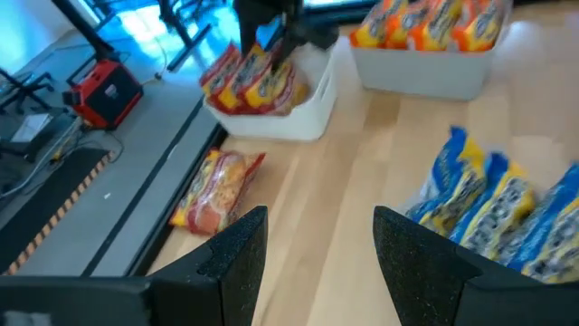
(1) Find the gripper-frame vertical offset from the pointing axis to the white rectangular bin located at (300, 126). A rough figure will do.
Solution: Down: 4 centimetres.
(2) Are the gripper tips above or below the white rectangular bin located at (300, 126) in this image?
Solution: Below.
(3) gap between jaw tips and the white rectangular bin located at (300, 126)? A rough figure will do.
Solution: 34 centimetres.
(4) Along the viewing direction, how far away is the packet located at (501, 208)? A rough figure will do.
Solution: 23 centimetres.
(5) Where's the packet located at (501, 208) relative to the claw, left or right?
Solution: Right.
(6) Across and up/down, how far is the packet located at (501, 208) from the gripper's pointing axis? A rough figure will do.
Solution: Right: 16 centimetres; down: 6 centimetres.
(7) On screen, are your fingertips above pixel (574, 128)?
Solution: No.
